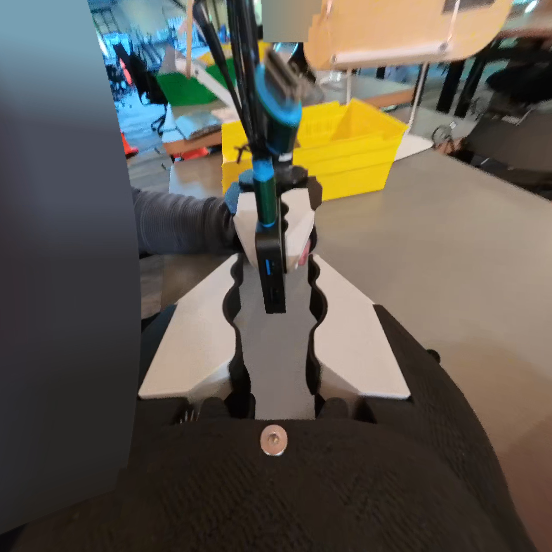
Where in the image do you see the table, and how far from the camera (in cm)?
(451, 269), 29.0 cm

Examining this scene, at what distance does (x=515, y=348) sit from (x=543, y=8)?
3.044m

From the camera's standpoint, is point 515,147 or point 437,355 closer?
point 437,355

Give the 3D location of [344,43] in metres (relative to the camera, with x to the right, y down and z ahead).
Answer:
(0.136, -0.463, 0.468)

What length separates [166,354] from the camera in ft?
0.241

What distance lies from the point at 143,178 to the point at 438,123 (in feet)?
9.038

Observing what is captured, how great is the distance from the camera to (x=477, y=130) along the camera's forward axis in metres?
0.521

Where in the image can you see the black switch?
[271,275]

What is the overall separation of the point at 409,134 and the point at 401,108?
25.8 cm

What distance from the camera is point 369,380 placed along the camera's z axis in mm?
66

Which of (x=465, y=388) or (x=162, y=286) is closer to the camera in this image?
(x=465, y=388)

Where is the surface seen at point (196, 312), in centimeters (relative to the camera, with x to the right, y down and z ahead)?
(-3.1, 1.4, 9.0)

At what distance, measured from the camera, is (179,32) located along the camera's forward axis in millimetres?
840

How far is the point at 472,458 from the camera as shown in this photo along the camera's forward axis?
1.98 inches

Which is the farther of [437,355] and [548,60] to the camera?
[548,60]

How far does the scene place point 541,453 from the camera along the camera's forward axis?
0.168 m

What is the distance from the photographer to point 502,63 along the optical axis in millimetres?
2057

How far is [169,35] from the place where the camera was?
14.263ft

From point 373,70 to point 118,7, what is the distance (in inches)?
185.74
